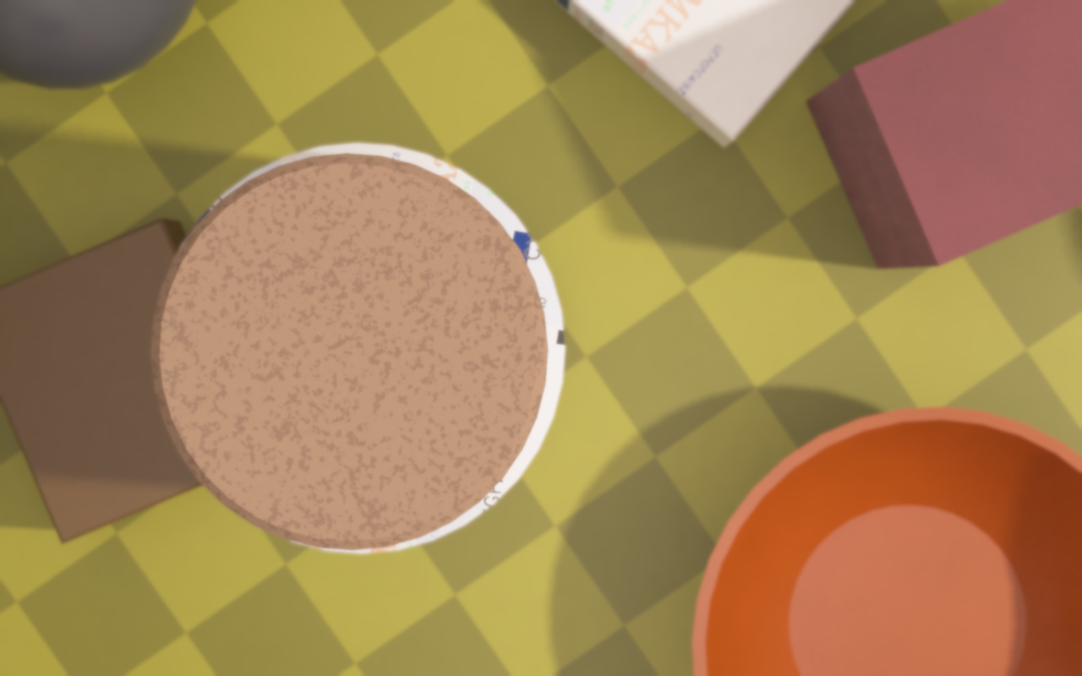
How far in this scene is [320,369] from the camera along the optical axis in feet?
1.110

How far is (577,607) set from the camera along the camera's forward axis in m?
0.471

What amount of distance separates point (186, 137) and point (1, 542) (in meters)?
0.112

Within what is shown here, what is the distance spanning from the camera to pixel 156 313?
340mm

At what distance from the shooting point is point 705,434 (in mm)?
470

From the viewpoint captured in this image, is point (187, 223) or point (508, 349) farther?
point (187, 223)

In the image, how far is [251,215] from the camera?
13.29 inches

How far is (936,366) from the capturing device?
46.9 cm

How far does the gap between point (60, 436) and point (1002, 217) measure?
22.4 centimetres

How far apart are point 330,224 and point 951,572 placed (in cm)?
20.7

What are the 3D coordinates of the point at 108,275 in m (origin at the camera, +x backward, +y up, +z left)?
(-0.444, 0.015, 0.103)

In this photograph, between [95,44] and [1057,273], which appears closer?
[95,44]

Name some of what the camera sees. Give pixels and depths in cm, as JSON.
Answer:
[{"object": "jar", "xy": [357, 348], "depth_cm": 33.8}, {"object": "block", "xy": [960, 133], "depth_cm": 39.6}]

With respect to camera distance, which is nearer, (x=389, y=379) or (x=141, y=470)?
(x=389, y=379)

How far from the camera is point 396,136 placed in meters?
0.468

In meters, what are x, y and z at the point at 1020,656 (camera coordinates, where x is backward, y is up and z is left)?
(-0.467, -0.080, -0.120)

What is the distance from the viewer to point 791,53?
1.450 ft

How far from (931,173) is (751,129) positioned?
0.079 metres
